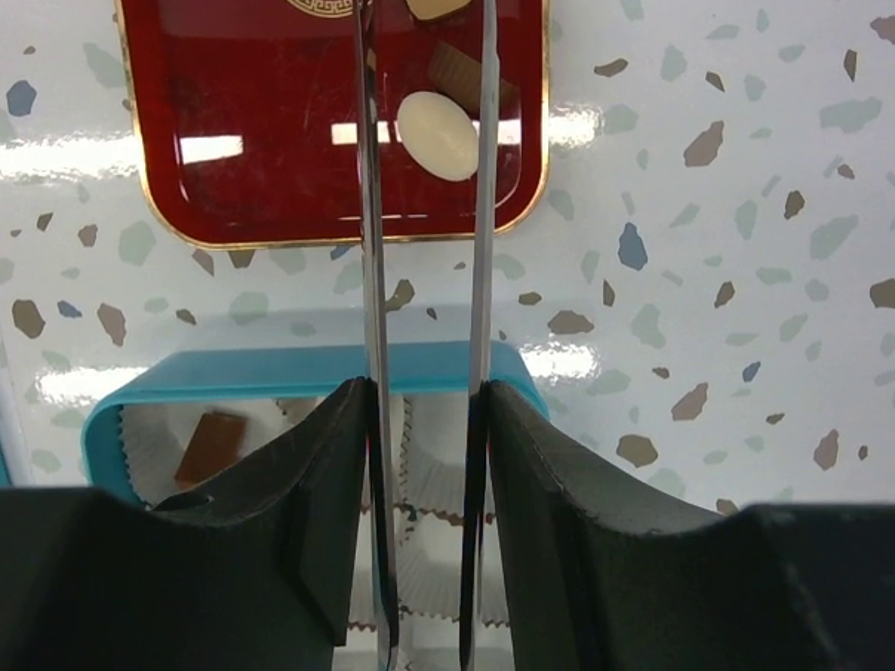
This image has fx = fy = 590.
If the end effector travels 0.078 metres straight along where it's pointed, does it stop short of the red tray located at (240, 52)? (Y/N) Y
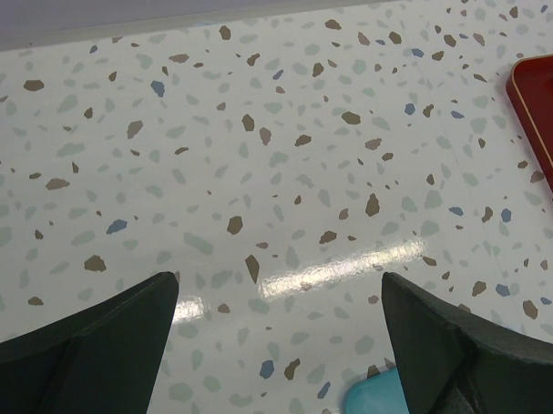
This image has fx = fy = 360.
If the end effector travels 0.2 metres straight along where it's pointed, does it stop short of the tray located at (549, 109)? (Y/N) Y
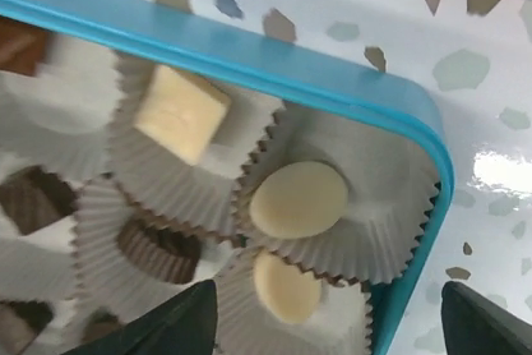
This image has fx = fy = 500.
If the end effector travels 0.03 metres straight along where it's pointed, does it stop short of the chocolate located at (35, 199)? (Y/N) Y
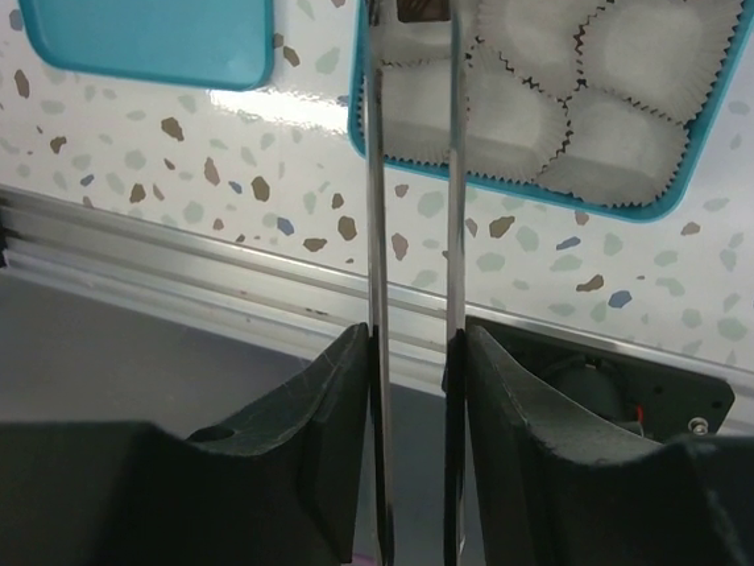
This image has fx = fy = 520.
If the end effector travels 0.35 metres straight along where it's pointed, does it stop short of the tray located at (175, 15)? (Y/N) N
